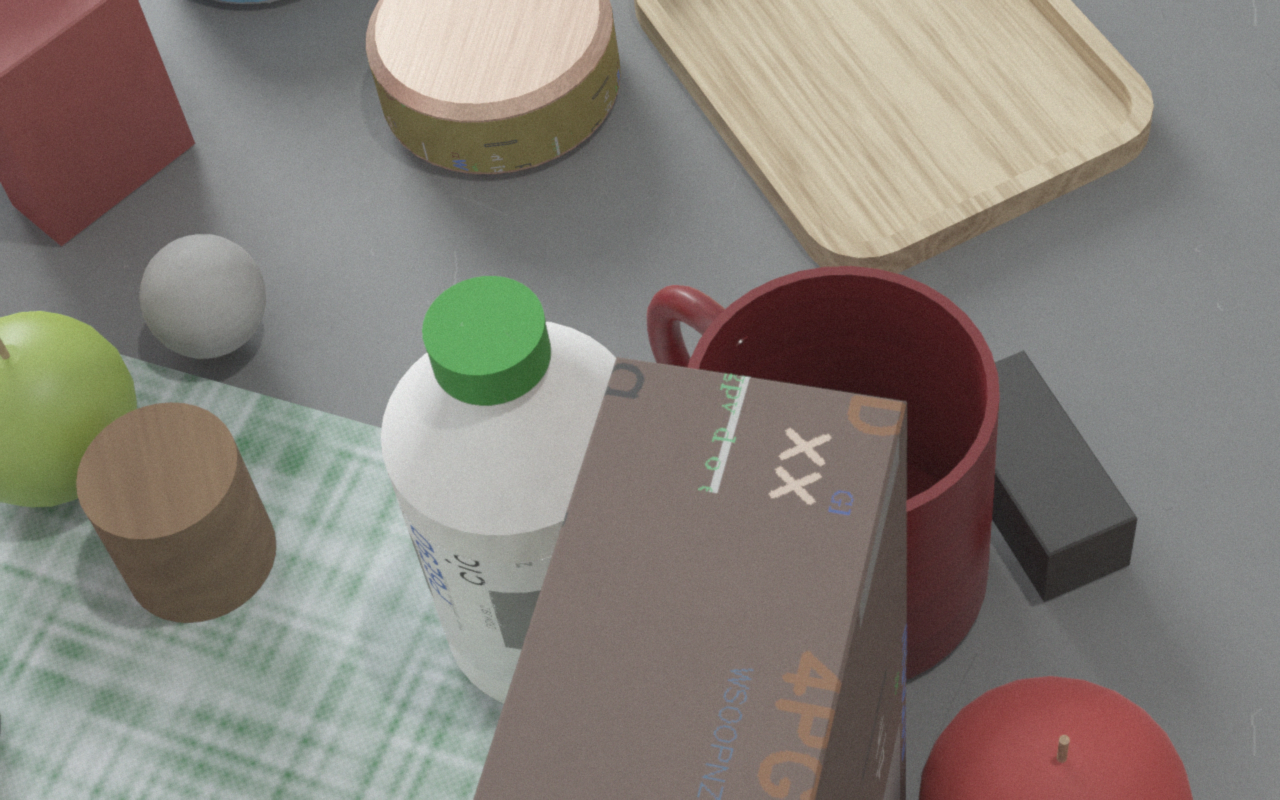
Operator: Relative to the camera, is the can at x=493, y=78 nearer than the block at x=1053, y=489? Answer yes or no.
Robot: no
Operator: Is the gap between the camera and the ball at x=202, y=296 smaller than 30 cm? Answer yes or no.
Robot: no
Operator: Say how far the point at x=1041, y=381 is from the ball at x=202, y=296. No need to be exact. Answer in a sentence.
Robot: I get 26 cm.
